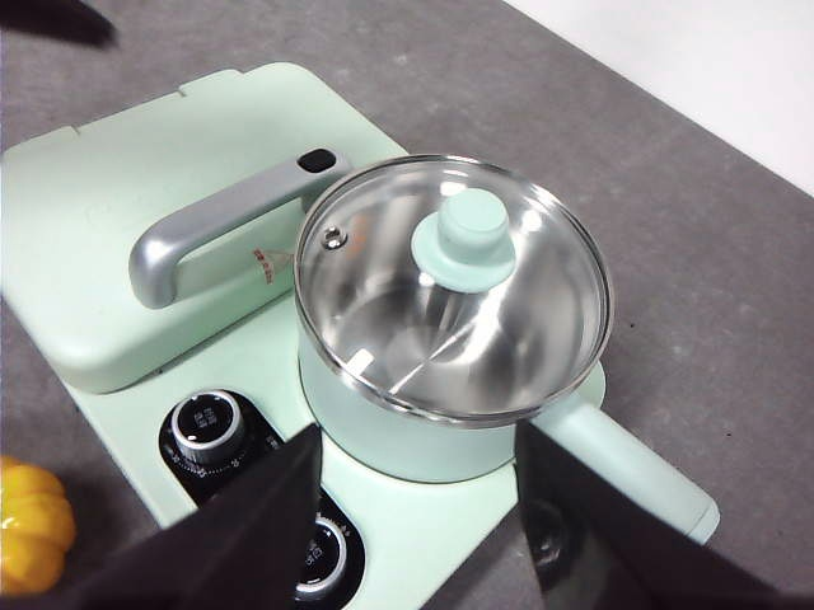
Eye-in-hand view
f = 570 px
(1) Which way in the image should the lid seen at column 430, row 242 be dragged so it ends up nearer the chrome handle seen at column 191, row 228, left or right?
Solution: Left
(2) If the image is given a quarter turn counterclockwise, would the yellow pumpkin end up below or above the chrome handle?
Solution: Below
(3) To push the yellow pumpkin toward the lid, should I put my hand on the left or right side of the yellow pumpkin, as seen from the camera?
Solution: Left
